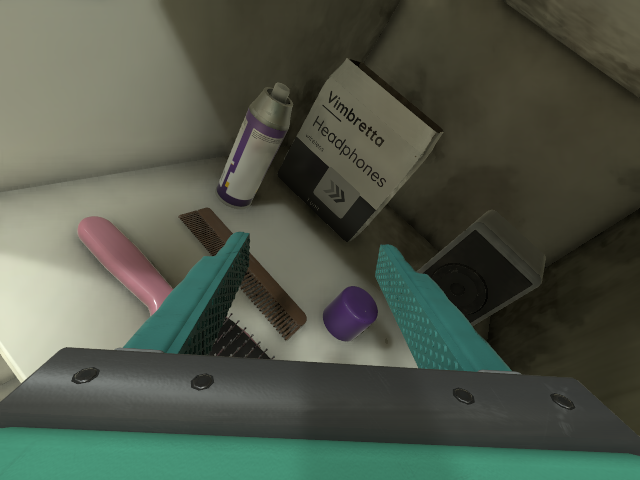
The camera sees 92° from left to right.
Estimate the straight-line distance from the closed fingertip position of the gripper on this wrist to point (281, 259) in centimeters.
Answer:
16.9

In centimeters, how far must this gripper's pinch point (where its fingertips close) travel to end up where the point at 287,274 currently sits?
15.9

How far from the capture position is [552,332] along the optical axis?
14.82 inches

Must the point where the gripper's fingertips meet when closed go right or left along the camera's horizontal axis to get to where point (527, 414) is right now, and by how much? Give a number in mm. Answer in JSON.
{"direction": "right", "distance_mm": 49}

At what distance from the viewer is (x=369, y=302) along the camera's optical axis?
0.334m

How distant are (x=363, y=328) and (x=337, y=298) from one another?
41 millimetres

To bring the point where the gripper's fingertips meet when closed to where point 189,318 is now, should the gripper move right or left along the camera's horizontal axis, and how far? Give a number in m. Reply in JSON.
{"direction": "left", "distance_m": 0.041}

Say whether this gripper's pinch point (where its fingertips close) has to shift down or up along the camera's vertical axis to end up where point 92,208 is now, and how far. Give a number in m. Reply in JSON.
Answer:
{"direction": "up", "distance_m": 0.040}

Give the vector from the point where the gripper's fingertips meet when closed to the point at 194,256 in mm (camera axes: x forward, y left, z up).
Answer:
(104, 123, -6)

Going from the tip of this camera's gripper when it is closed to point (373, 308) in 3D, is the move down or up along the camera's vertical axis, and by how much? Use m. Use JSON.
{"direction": "down", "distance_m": 0.063}

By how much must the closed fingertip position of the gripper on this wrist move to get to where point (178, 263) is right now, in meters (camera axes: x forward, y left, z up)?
(0.089, 0.132, -0.012)

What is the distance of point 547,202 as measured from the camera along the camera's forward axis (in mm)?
490

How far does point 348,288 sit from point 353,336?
52mm

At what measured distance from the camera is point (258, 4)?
309 millimetres

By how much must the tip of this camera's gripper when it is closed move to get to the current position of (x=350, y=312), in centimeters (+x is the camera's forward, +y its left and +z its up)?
(10.4, -3.5, -6.3)

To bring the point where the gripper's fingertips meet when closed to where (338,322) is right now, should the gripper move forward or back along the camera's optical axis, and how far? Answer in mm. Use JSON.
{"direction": "forward", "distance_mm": 116}

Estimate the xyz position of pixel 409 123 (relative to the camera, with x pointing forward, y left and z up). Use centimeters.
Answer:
(36.3, -10.5, 13.7)

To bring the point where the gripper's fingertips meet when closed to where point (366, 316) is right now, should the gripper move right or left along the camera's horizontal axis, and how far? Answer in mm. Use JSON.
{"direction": "right", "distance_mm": 52}

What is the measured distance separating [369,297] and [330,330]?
0.056 meters

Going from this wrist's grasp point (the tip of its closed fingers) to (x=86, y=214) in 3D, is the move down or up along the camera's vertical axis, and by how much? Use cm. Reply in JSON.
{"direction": "up", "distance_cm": 3.3}
